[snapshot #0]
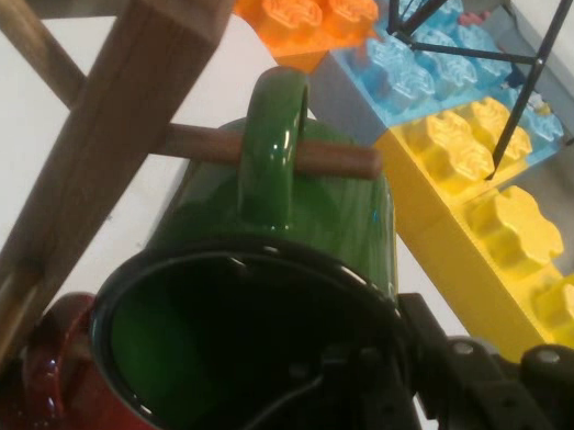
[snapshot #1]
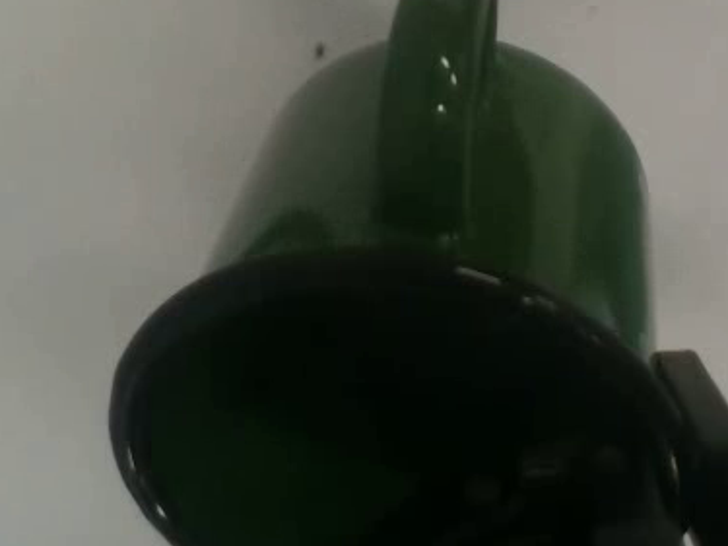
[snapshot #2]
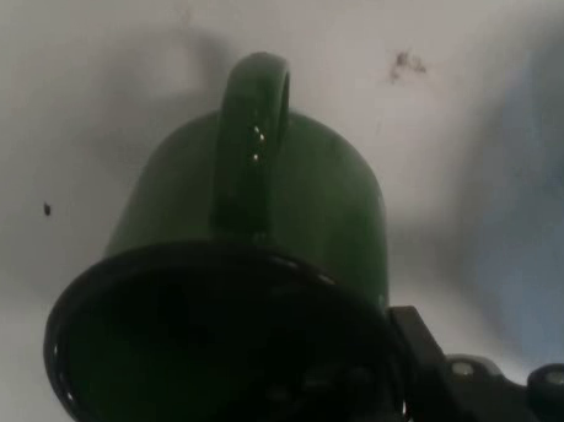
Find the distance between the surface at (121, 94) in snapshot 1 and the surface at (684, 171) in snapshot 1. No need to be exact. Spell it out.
Seven inches.
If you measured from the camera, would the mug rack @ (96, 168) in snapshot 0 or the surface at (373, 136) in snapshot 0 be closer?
The mug rack @ (96, 168) in snapshot 0.
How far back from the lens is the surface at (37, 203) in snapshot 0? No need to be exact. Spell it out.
Eight inches.
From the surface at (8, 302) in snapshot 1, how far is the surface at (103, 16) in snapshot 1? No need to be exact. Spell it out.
Four inches.
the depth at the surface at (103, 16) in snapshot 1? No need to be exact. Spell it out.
Fourteen inches.
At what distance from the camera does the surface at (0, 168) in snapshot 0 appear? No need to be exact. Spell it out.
Eighteen inches.
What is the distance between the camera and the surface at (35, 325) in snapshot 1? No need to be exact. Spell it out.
Sixteen inches.
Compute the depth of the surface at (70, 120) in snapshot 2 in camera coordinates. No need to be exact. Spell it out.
Nine inches.
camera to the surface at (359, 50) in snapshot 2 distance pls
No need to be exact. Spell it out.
Nine inches.
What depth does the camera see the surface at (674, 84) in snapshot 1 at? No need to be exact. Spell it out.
Twelve inches.
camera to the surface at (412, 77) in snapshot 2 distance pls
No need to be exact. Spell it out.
Nine inches.
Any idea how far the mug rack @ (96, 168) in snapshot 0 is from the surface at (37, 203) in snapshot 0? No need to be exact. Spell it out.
One inch.
